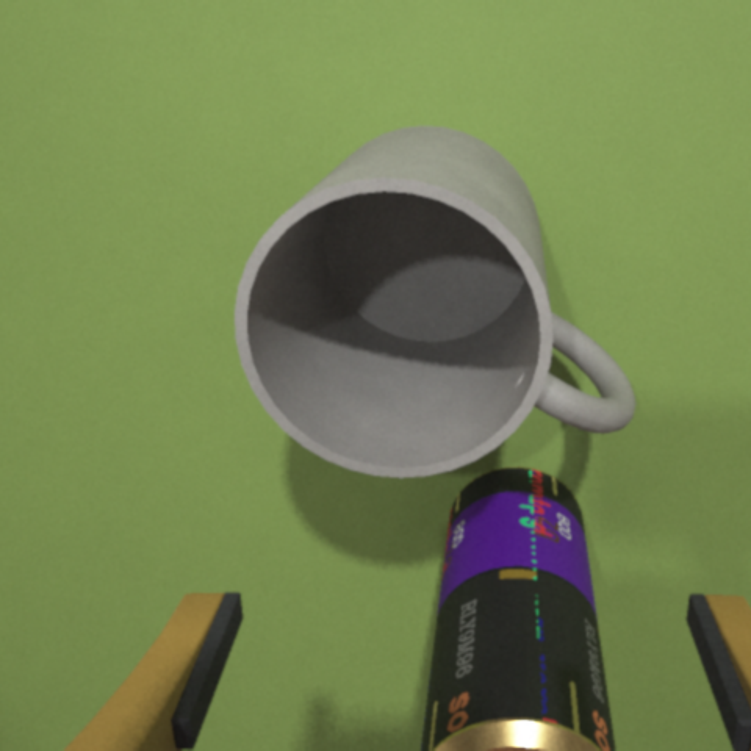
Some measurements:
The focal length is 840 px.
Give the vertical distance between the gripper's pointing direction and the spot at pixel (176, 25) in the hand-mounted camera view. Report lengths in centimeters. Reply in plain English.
7.6 centimetres up.
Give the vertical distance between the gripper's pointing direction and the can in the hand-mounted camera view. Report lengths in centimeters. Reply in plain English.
8.1 centimetres down.
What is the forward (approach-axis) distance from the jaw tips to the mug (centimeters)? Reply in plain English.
Estimated 18.6 centimetres.
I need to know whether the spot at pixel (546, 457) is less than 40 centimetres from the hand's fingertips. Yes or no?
yes
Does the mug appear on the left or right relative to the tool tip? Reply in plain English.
My answer: left.
